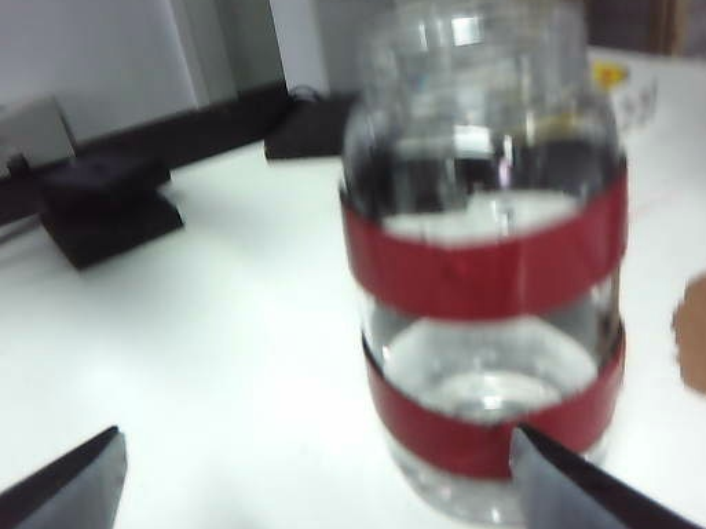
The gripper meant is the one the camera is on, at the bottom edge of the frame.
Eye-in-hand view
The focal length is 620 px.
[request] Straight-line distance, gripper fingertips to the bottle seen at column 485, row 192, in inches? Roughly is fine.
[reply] 3in
